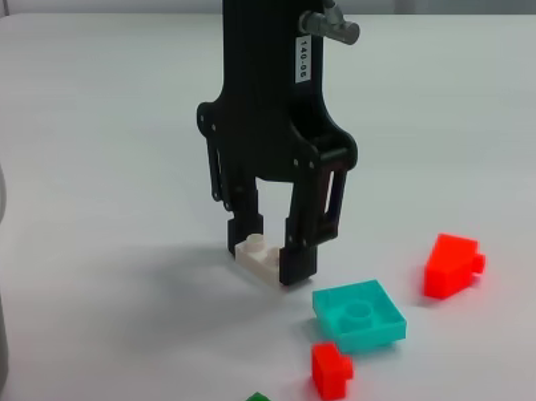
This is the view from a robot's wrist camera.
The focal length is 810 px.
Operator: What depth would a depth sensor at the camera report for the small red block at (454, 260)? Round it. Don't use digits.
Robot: Thirty-eight centimetres.
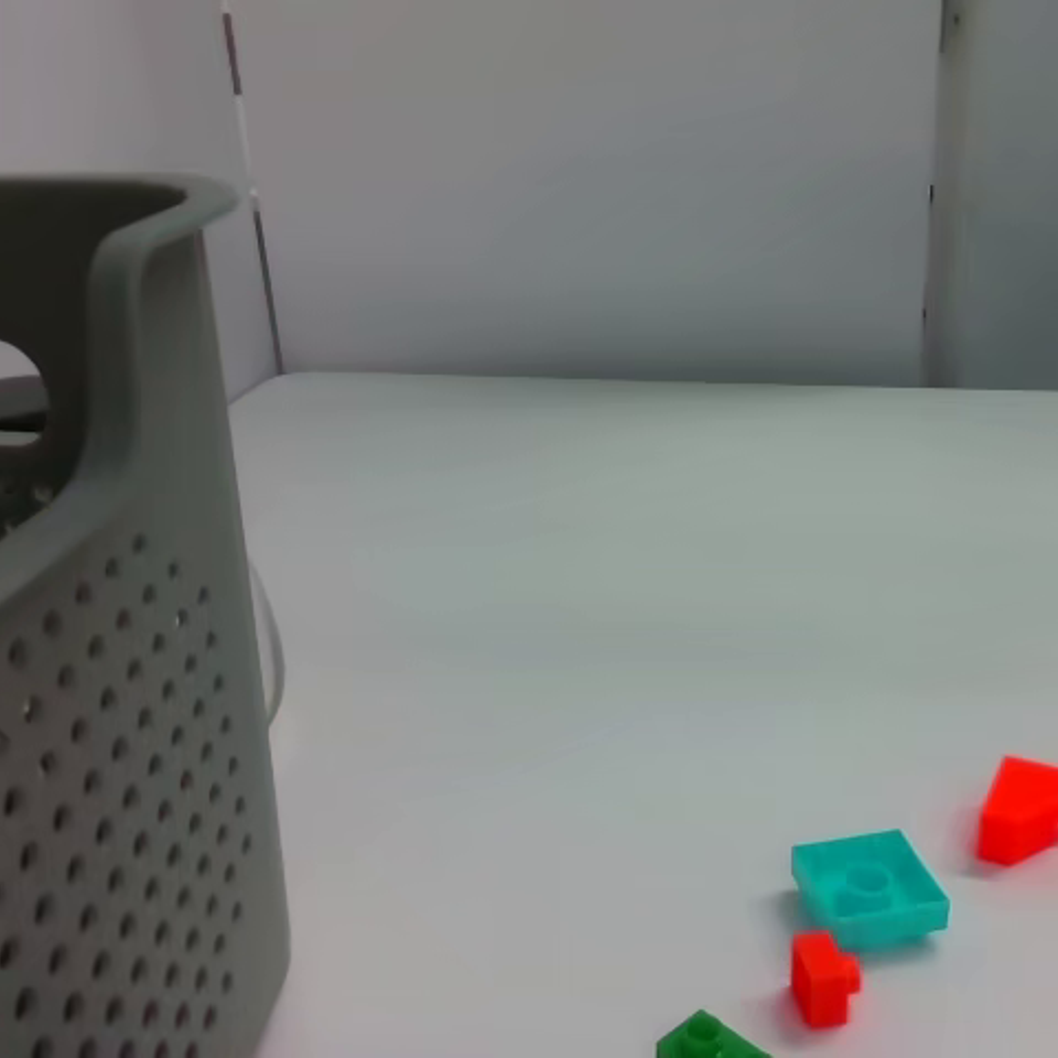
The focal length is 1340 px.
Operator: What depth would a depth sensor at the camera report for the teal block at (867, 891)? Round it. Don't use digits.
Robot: Thirty-five centimetres.
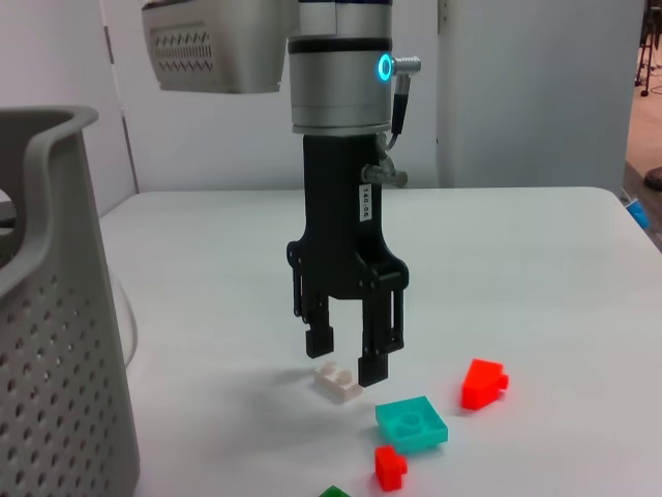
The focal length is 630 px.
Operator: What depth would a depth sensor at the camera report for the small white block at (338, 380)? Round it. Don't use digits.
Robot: Forty centimetres.
